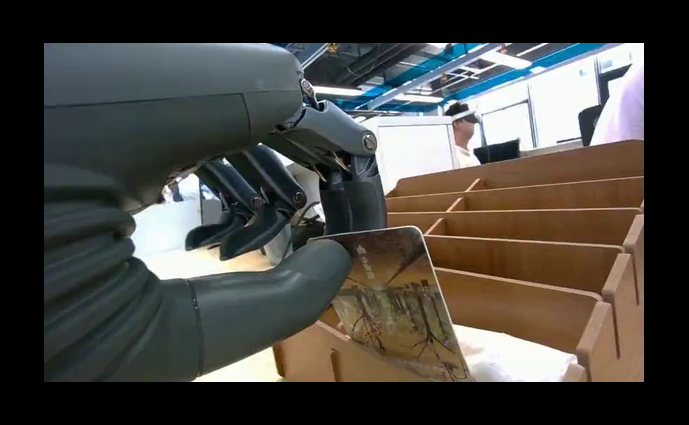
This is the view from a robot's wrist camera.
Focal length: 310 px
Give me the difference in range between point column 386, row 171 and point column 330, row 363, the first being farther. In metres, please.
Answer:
0.421 m.
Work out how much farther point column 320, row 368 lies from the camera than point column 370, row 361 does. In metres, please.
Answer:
0.044 m.
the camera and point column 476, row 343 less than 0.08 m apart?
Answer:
No.
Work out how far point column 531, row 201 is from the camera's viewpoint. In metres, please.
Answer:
0.173 m.
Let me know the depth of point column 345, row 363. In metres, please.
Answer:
0.138 m.
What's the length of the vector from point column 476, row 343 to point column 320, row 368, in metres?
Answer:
0.088 m.
